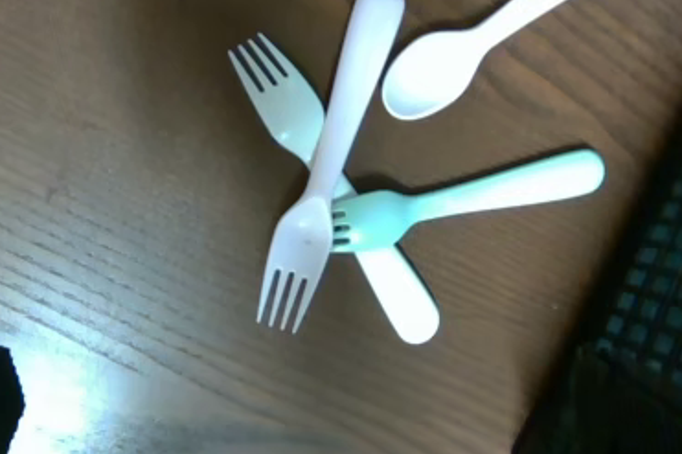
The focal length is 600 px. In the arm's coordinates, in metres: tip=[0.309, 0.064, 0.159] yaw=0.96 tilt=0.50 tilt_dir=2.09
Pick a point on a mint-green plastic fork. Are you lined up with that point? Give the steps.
Mint-green plastic fork: at (377, 215)
Where the gripper would land: (196, 240)
Gap right in the image ≈ 0.078 m
Gap up in the image ≈ 0.012 m
Image right, in the arm's axes = (cos(yaw), sin(yaw)) = (cos(0.96), sin(0.96)) = (0.574, 0.819)
Image up, in the arm's axes = (-sin(yaw), cos(yaw)) = (-0.819, 0.574)
Move = gap right · image right + gap up · image up = 0.078 · (0.574, 0.819) + 0.012 · (-0.819, 0.574) = (0.035, 0.071) m
Target = tip + move = (0.309, 0.064) + (0.035, 0.071) = (0.344, 0.135) m
Length of the move = √(0.035² + 0.071²) = 0.079 m
Lined up (within 0.02 m)? 0.079 ≥ 0.02, so no
